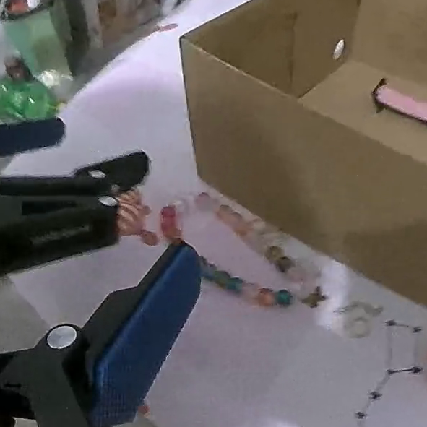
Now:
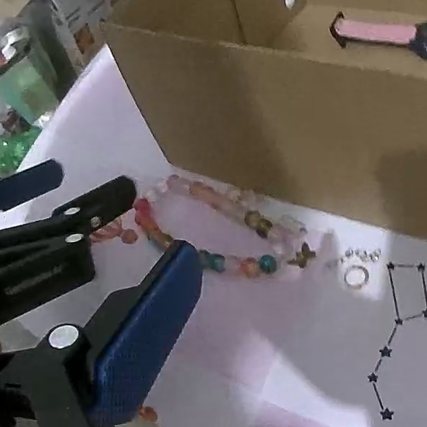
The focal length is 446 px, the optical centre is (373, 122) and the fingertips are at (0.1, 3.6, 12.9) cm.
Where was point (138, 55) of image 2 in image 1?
[201, 77]
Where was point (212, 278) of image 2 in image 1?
[226, 296]
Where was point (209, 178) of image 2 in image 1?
[238, 204]
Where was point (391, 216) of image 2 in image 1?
[397, 279]
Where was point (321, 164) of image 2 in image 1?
[343, 220]
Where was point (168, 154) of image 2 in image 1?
[203, 171]
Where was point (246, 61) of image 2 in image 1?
[297, 113]
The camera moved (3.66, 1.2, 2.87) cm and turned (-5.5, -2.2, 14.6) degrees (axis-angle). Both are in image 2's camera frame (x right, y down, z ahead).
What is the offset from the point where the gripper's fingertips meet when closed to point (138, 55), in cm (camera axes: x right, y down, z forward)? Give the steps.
Same point in image 1: (201, 77)
Lens distortion: too large to triangulate
Depth ~ 20.8 cm
Right of the camera ~ -12.3 cm
Down from the camera ~ -3.5 cm
From the fingertips = (right, down, depth) - fingertips = (-12.3, -3.5, 20.8) - (0.1, 3.6, 12.9) = (-12.4, -7.1, 7.9) cm
Between the fingers? no
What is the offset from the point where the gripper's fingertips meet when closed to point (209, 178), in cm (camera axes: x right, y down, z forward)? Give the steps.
Same point in image 1: (238, 204)
Lens distortion: significant, but it mostly cancels in the depth
Corrected for the turn = (238, 204) rotated by (5.5, 2.2, -14.6) degrees = (277, 189)
Shift in x = 277 - 209 = 68 px
Pixels from centre = 277 - 373 = -96 px
Depth = (focal length * move right - pixels from centre * move ahead) / shift = (446 * 3.66 - (-96) * 2.87) / 68 = (1632.36 - (-275.52)) / 68 = 1907.88 / 68 = 28.1 cm
Right of the camera ~ -10.9 cm
Down from the camera ~ 3.7 cm
From the fingertips = (right, down, depth) - fingertips = (-10.9, 3.7, 28.1) - (0.1, 3.6, 12.9) = (-11.0, 0.1, 15.2) cm
Between the fingers? no
